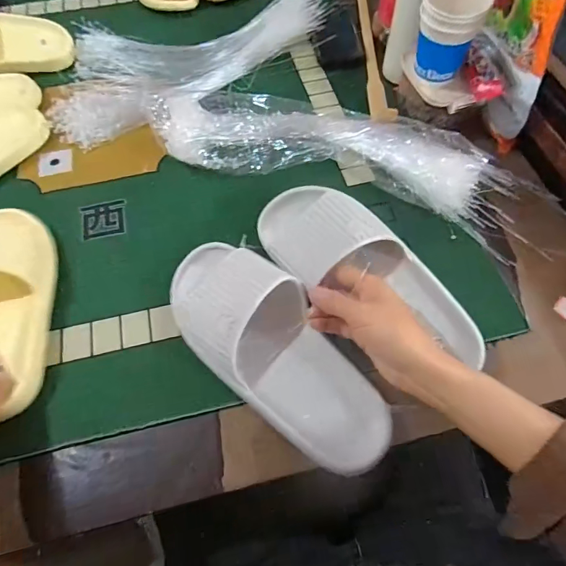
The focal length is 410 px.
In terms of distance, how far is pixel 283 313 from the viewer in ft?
1.42

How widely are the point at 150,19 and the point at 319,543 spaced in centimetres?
90.8

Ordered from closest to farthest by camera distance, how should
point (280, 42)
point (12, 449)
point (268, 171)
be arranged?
point (12, 449), point (268, 171), point (280, 42)

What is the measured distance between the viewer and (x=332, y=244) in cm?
40.1

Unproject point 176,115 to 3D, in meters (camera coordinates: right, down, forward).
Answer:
(-0.135, -0.212, 0.525)

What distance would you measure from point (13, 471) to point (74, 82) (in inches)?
22.15

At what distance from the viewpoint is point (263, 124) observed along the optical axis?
549 millimetres

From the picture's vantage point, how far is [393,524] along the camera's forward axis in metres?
0.46

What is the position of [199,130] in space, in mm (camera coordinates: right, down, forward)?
(-107, -194, 526)

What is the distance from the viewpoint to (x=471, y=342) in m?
0.39

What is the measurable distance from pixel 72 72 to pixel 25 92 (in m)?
0.08

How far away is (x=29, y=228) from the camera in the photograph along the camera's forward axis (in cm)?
49.1

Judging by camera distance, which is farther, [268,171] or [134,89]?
[134,89]

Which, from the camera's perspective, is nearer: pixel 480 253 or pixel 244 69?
pixel 480 253

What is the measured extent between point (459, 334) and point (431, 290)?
48mm

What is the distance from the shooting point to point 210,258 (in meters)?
0.45

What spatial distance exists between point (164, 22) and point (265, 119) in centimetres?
42.9

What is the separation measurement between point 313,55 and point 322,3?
119 mm

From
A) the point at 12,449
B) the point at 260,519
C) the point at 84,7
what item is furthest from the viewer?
the point at 84,7

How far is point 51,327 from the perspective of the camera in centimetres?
43.5

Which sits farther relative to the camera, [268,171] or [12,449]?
[268,171]

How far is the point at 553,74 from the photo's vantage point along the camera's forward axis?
49.1 centimetres

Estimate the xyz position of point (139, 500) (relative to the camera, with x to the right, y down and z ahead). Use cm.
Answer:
(-12.9, 19.4, 37.0)
